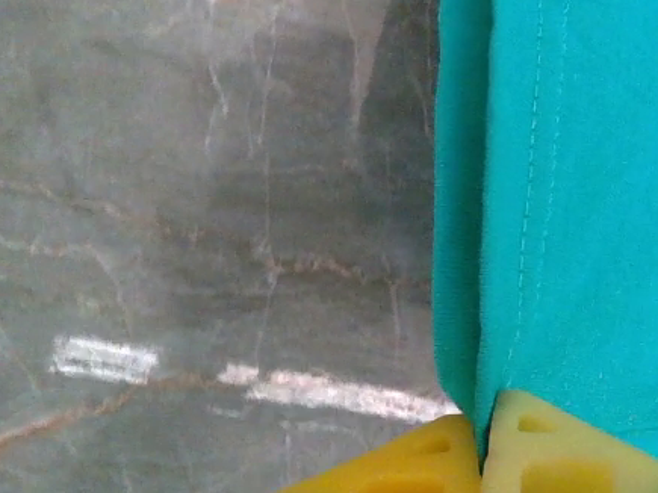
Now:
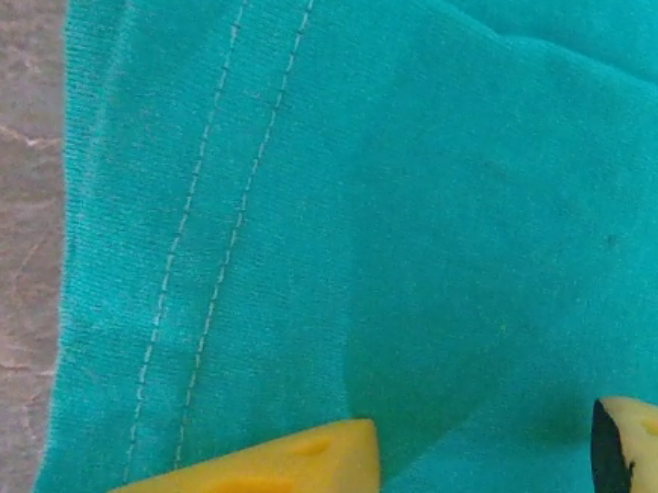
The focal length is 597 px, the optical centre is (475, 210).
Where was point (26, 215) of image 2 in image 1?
out of view
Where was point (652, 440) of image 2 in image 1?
on the gripper
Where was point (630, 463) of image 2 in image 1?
on the gripper
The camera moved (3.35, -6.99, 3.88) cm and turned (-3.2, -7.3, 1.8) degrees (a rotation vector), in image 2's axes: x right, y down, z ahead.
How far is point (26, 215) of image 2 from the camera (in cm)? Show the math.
Match in image 1: out of view, so can't triangulate
Depth by eye ≈ 7.9 cm
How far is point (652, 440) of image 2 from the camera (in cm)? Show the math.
Match in image 1: it moves with the camera, so can't triangulate
Depth by eye ≈ 7.7 cm
